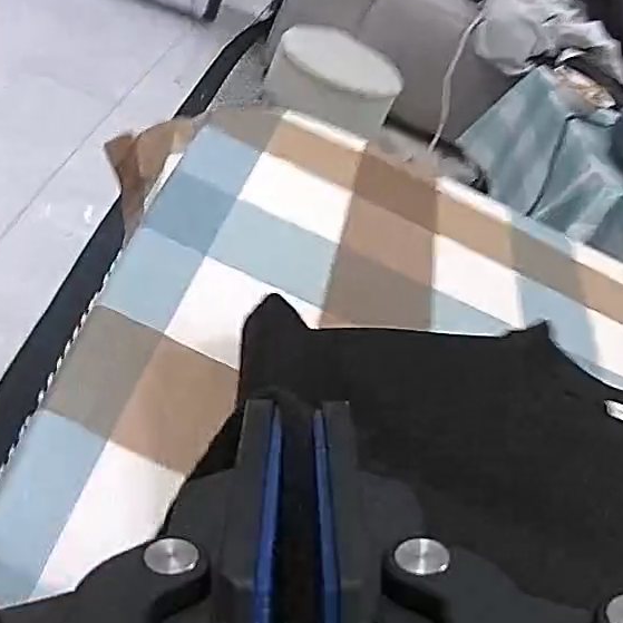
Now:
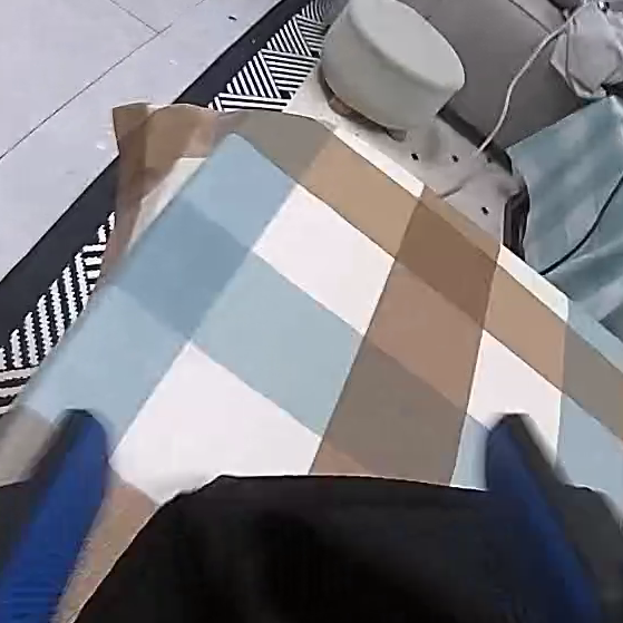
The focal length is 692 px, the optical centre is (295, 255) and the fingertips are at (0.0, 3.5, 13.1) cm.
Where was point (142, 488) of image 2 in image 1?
[193, 347]
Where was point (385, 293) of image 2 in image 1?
[348, 215]
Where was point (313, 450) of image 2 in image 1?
[317, 316]
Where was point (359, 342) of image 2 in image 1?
[335, 248]
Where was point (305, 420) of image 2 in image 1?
[306, 298]
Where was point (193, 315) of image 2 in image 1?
[205, 240]
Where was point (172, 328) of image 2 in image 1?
[192, 248]
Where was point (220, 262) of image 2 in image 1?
[216, 207]
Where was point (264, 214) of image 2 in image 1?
[243, 174]
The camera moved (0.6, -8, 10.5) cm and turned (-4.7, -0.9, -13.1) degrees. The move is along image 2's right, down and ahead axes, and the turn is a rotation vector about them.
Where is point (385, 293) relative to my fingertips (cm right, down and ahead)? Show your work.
Match in image 1: (348, 215)
Lens distortion: small
With the camera's turn undone = (348, 215) rotated by (4.7, 0.9, 13.1) degrees = (374, 173)
Parallax in y = 173 - 293 = -120 px
Pixels from centre = 173 - 255 = -82 px
Depth = (focal length * move down - pixels from centre * move ahead) / parallax = (692 * (-8) - (-82) * 10.5) / (-120) = (-5536 - (-861)) / (-120) = -4675 / (-120) = 39.0 cm
Right of the camera = (x - centre x) * depth / focal length = (385 - 295) * 39.0 / 692 = 5.1 cm
Down from the camera = (y - centre y) * depth / focal length = (293 - 255) * 39.0 / 692 = 2.1 cm
Offset = (right, down, depth) - fingertips = (5.1, 2.1, 39.0) - (0.0, 3.5, 13.1) = (5.1, -1.4, 25.9) cm
Between the fingers? no
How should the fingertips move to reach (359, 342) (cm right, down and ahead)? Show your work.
Match in image 1: (335, 248)
Lens distortion: small
With the camera's turn undone = (335, 248) rotated by (4.7, 0.9, 13.1) degrees = (353, 202)
Parallax in y = 202 - 342 = -140 px
Pixels from centre = 202 - 255 = -53 px
Depth = (focal length * move down - pixels from centre * move ahead) / parallax = (692 * (-8) - (-53) * 10.5) / (-140) = (-5536 - (-556.5)) / (-140) = -4979.5 / (-140) = 35.6 cm
Right of the camera = (x - centre x) * depth / focal length = (359 - 295) * 35.6 / 692 = 3.3 cm
Down from the camera = (y - centre y) * depth / focal length = (342 - 255) * 35.6 / 692 = 4.5 cm
Offset = (right, down, depth) - fingertips = (3.3, 4.5, 35.6) - (0.0, 3.5, 13.1) = (3.3, 1.0, 22.5) cm
Between the fingers? no
